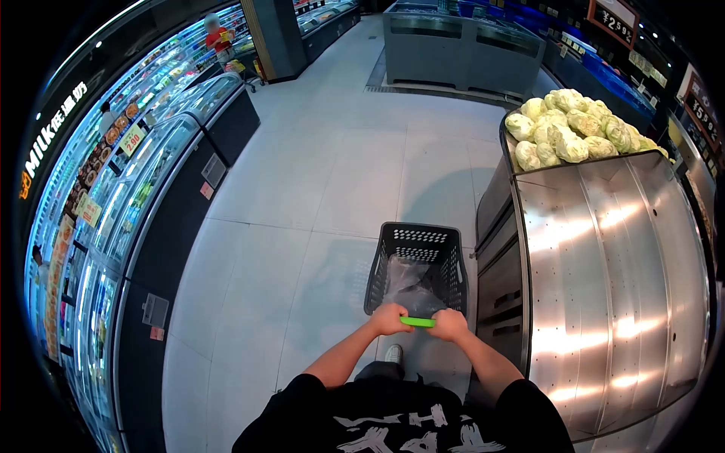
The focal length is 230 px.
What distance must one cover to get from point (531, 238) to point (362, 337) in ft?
2.224

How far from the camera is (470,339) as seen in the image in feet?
1.490

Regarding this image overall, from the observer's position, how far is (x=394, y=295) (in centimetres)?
123.1

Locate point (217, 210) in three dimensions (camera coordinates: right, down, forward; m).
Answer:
(-1.660, -0.190, 2.015)

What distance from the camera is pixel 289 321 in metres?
1.434

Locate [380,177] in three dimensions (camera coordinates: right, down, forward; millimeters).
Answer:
(37, -442, 1980)

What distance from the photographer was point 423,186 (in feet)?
6.284

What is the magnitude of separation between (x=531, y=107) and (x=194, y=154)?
109.20 inches

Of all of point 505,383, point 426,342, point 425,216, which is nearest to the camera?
point 505,383

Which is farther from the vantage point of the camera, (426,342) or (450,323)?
(426,342)

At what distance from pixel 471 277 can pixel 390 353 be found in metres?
0.709

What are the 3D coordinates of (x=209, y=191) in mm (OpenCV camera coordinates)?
(-1778, -397, 1989)

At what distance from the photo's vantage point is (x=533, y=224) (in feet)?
2.453

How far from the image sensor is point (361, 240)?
1.710 meters

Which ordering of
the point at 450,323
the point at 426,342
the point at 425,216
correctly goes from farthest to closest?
the point at 425,216 → the point at 426,342 → the point at 450,323

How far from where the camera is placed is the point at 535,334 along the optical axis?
555 mm

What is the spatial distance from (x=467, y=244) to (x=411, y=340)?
0.797 metres

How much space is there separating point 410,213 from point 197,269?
78.15 inches

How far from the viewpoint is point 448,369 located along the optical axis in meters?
1.216

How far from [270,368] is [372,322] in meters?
1.326

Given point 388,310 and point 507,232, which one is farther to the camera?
point 507,232

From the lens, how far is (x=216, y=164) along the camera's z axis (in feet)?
6.805
